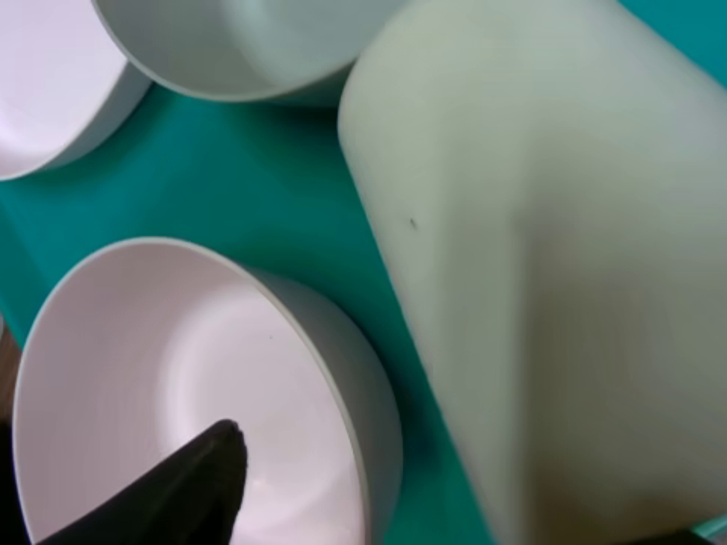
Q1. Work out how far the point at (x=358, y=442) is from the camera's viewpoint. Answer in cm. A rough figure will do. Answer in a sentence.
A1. Along the camera's viewing axis, the point at (x=358, y=442) is 10 cm out.

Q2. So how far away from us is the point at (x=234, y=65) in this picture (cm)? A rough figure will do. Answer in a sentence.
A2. The range from the camera to the point at (x=234, y=65) is 15 cm.

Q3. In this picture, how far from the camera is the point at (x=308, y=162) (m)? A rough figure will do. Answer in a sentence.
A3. Relative to the camera, the point at (x=308, y=162) sits at a depth of 0.16 m.

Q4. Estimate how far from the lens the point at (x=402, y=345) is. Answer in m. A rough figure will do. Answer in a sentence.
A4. The z-distance from the camera to the point at (x=402, y=345) is 0.14 m.

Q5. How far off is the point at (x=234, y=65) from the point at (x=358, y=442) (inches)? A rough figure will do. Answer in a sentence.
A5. From the point at (x=358, y=442) to the point at (x=234, y=65) it is 4 in.

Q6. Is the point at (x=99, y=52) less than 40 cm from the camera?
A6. yes

